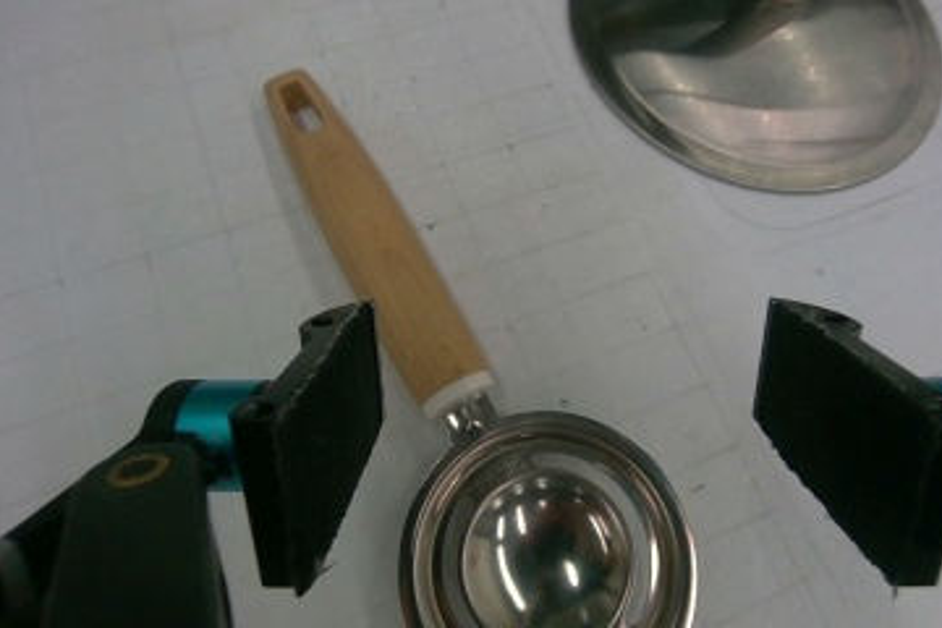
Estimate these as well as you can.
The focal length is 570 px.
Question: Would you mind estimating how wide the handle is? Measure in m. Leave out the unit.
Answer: 0.022

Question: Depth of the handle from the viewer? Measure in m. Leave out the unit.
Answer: 0.148

